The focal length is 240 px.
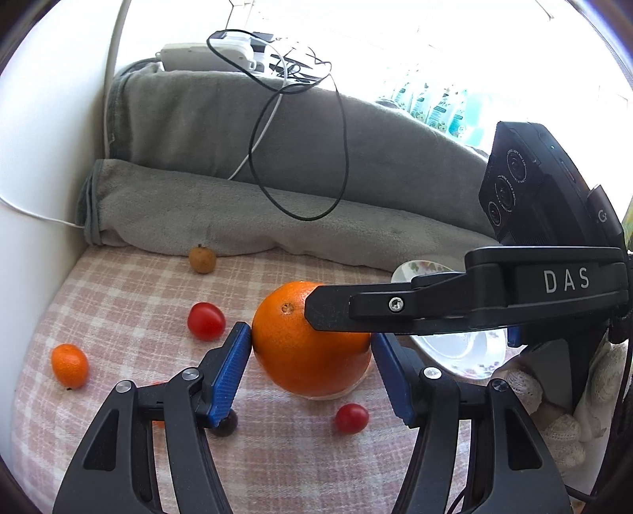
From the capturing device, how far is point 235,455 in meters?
0.121

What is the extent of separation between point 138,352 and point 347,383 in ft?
0.548

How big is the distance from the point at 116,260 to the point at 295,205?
0.221 metres

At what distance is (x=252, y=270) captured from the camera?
264 millimetres

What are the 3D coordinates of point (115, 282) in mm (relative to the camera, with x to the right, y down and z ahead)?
(-205, 21, 192)

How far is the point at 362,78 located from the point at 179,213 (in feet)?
2.389

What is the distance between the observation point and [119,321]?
0.545 feet

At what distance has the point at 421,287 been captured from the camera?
7.5 cm

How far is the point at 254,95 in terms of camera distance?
0.694 feet

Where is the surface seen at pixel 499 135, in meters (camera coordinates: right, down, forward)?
(0.102, -0.069, 0.089)

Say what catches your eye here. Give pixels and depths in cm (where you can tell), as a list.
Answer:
- large orange (313, 348): 10.3 cm
- brown longan (202, 258): 22.9 cm
- kumquat (69, 365)

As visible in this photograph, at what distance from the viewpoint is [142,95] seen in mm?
178

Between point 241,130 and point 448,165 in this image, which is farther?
point 448,165

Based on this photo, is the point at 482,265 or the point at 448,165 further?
the point at 448,165

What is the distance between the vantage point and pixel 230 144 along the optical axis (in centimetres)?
24.7

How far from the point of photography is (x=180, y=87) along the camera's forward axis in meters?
0.189

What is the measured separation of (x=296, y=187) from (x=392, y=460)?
0.994 ft

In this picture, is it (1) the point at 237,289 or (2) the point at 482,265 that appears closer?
(2) the point at 482,265
